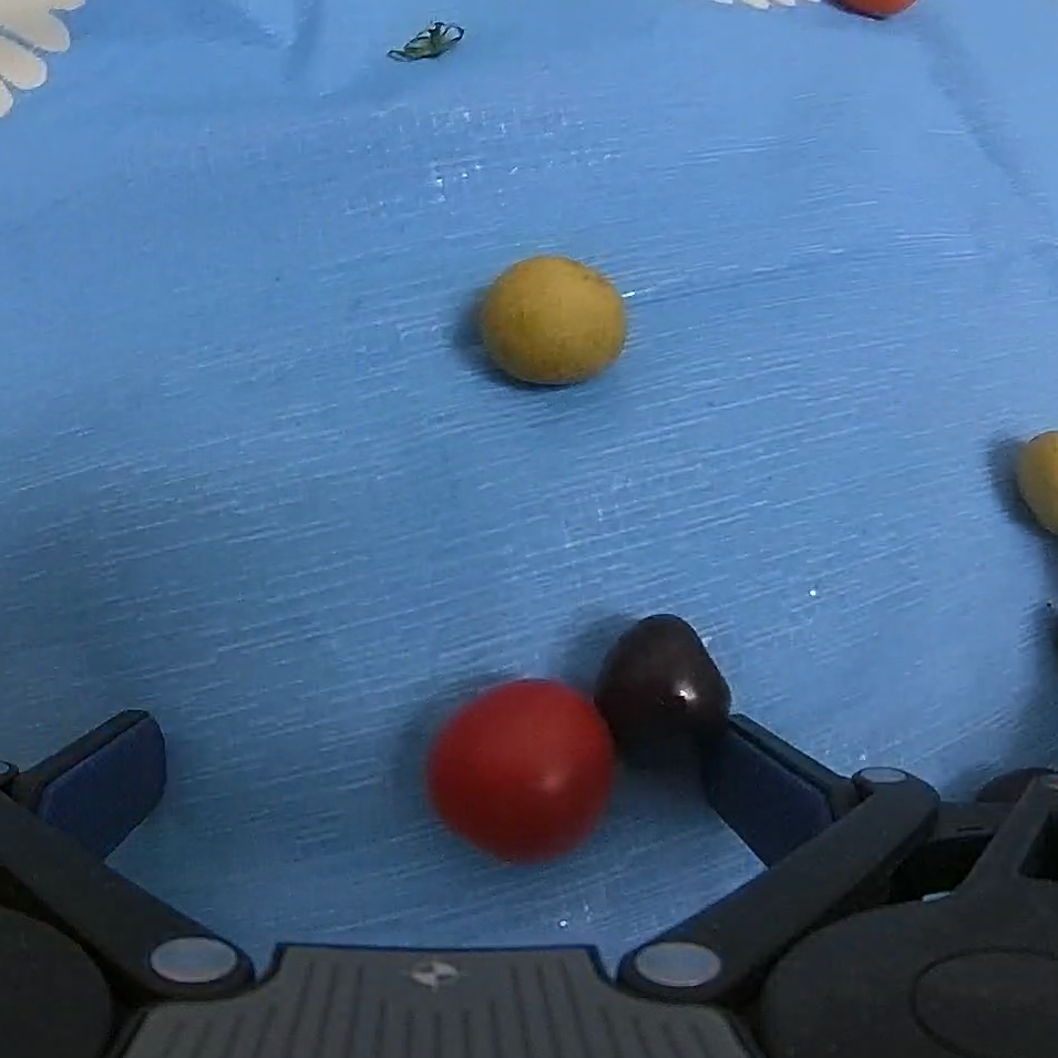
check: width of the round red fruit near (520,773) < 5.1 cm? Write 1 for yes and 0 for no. 1
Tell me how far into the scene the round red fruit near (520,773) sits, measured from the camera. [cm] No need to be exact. 12
